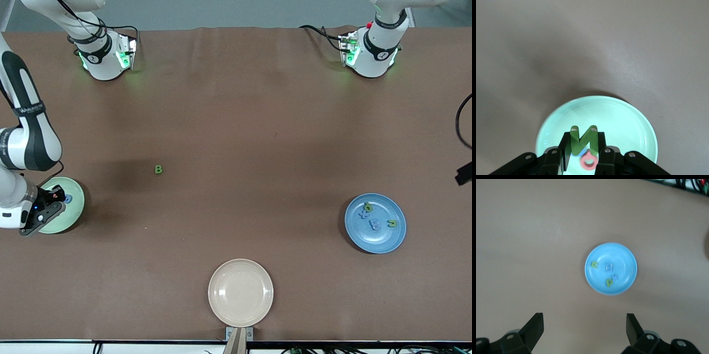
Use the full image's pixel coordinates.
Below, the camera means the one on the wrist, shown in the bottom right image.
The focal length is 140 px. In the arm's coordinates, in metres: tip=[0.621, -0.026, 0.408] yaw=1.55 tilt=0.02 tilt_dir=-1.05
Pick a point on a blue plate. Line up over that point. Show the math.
Blue plate: at (611, 269)
Going straight down, the gripper lands at: (592, 273)
Gap right in the picture ≈ 0.074 m
Gap up in the picture ≈ 0.018 m
Picture right, in the arm's axes = (cos(yaw), sin(yaw)) = (cos(1.55), sin(1.55)) = (0.021, 1.000)
Picture up, in the arm's axes = (-sin(yaw), cos(yaw)) = (-1.000, 0.021)
Move = gap right × picture right + gap up × picture up = 0.074 × (0.021, 1.000) + 0.018 × (-1.000, 0.021) = (-0.016, 0.074) m
Goal = tip + move = (0.621, -0.026) + (-0.016, 0.074) = (0.605, 0.048) m
Distance to move = √((-0.016)² + 0.074²) = 0.076 m
Lined up before moving (within 0.02 m)? 0.076 ≥ 0.02, so no
